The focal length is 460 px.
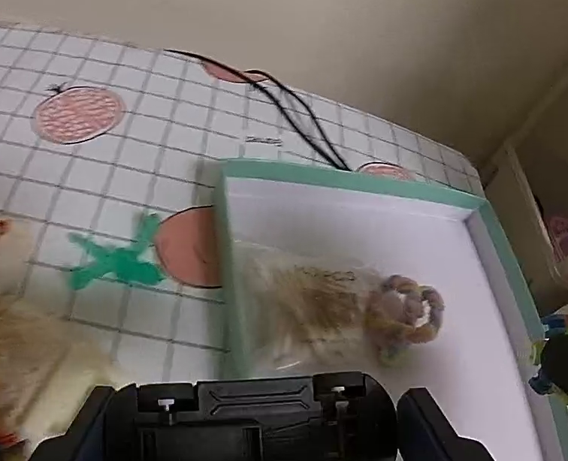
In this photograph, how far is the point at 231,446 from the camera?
94 mm

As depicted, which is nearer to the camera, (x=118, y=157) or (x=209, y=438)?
(x=209, y=438)

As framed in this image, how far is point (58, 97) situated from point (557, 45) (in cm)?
50.8

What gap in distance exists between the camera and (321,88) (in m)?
0.50

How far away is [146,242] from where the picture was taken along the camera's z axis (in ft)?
0.87

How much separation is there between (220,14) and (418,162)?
0.25m

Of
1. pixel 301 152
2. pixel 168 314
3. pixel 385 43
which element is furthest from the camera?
pixel 385 43

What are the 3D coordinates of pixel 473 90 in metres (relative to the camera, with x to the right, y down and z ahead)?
(0.222, -0.167, 0.492)

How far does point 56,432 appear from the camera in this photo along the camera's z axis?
0.16 meters

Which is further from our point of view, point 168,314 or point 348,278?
point 348,278

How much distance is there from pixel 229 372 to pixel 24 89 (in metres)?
0.26

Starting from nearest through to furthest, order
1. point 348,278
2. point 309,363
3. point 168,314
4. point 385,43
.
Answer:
point 309,363, point 168,314, point 348,278, point 385,43

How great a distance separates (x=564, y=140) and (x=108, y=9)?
1.824 feet

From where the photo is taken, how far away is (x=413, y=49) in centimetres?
46.0

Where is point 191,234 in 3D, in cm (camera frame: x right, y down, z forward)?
(-5.7, 0.2, 28.0)

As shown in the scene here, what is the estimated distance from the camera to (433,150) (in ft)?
1.47

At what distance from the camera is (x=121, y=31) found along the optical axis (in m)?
0.44

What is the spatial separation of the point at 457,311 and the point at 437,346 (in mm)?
40

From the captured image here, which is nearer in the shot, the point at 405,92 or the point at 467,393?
the point at 467,393

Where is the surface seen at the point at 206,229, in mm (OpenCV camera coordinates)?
(-48, -1, 287)

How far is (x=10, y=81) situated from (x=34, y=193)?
124 millimetres

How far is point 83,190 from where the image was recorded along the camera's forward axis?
270mm

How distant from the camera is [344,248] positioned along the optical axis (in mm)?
311
